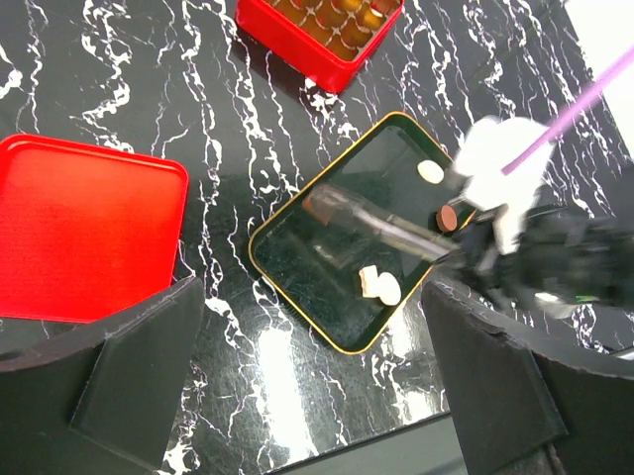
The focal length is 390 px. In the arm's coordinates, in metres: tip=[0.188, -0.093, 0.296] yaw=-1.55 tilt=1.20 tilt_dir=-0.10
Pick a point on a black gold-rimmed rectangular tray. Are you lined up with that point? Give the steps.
Black gold-rimmed rectangular tray: pixel (309, 259)
Where the gripper would land if it went straight down: (234, 338)
Offset right in the picture ≈ 0.080 m
Offset up in the picture ≈ 0.094 m
Picture right, in the arm's axes = (cos(yaw), sin(yaw)) = (cos(-1.55), sin(-1.55)) = (0.021, -1.000)
Picture up, in the arm's axes = (-sin(yaw), cos(yaw)) = (1.000, 0.021)
Move = offset right × picture right + offset up × picture up = 0.080 × (0.021, -1.000) + 0.094 × (1.000, 0.021) = (0.096, -0.078) m
Goal = tip + move = (0.188, -0.093) + (0.096, -0.078) = (0.284, -0.171) m
Distance to move = √(0.096² + (-0.078)²) = 0.124 m
Lined up (within 0.02 m)? 0.124 ≥ 0.02, so no
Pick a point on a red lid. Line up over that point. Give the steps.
Red lid: pixel (91, 215)
Where the gripper would land if it went straight down: (234, 338)
Offset right in the picture ≈ -0.159 m
Offset up in the picture ≈ 0.120 m
Picture right, in the arm's axes = (cos(yaw), sin(yaw)) = (cos(-1.55), sin(-1.55)) = (0.021, -1.000)
Picture up, in the arm's axes = (-sin(yaw), cos(yaw)) = (1.000, 0.021)
Move = offset right × picture right + offset up × picture up = -0.159 × (0.021, -1.000) + 0.120 × (1.000, 0.021) = (0.117, 0.162) m
Goal = tip + move = (0.188, -0.093) + (0.117, 0.162) = (0.305, 0.069) m
Distance to move = √(0.117² + 0.162²) = 0.200 m
Lined up to begin with (within 0.02 m)? 0.200 ≥ 0.02, so no
